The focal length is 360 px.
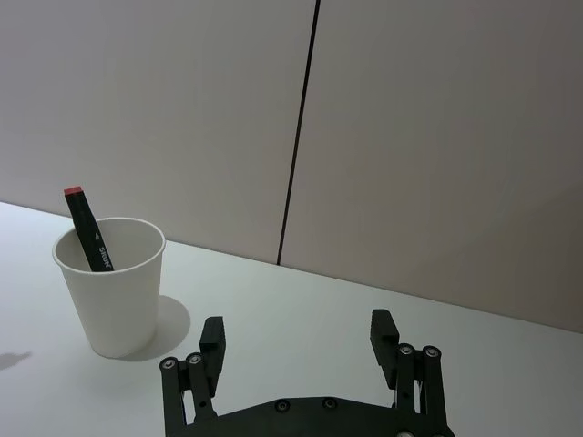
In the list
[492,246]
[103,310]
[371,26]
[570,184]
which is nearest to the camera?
[103,310]

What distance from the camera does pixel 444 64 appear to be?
35.5 cm

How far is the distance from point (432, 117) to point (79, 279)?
14.41 inches

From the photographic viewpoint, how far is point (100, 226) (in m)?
0.339

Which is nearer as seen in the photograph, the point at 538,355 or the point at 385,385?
the point at 385,385

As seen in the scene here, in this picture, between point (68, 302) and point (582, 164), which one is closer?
point (582, 164)

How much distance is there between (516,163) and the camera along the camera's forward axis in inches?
15.05

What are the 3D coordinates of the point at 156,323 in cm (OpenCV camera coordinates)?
(-14.1, 11.0, 37.7)

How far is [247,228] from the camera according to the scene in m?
0.485

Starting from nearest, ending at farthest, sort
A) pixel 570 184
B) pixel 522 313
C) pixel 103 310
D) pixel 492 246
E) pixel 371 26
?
pixel 103 310 < pixel 371 26 < pixel 570 184 < pixel 492 246 < pixel 522 313

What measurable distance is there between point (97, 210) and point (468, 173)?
49.6cm

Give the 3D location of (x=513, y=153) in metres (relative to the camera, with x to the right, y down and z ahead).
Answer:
(0.238, -0.070, 0.379)

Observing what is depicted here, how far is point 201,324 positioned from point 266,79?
11.04 inches

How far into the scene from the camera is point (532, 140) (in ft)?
1.211

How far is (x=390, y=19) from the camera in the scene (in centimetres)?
34.7

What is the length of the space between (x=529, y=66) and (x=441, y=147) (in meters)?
0.106

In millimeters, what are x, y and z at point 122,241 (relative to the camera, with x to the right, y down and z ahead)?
(-165, 22, 352)

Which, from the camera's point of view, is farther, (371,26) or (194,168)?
(194,168)

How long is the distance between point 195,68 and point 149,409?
1.154 ft

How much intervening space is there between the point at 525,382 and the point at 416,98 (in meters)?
0.340

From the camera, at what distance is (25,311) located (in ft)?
1.265

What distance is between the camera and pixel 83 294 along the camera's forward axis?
29.0cm

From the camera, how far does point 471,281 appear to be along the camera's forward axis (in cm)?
45.8
